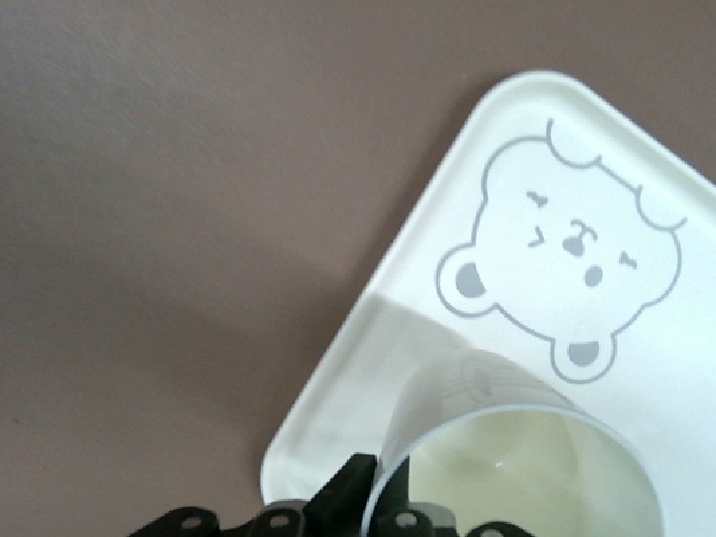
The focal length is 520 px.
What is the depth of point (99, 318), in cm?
20.6
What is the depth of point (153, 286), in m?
0.207
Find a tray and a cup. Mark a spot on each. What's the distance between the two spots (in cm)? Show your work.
Tray: pixel (563, 247), depth: about 22.1 cm
Cup: pixel (498, 446), depth: about 21.3 cm
Gap in the image plane: about 8.7 cm
Depth gap = 22.1 - 21.3 = 0.8 cm
Total distance = sqrt(gap in the image plane^2 + depth gap^2) = sqrt(8.7^2 + 0.8^2) = 8.7 cm
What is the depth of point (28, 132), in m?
0.193
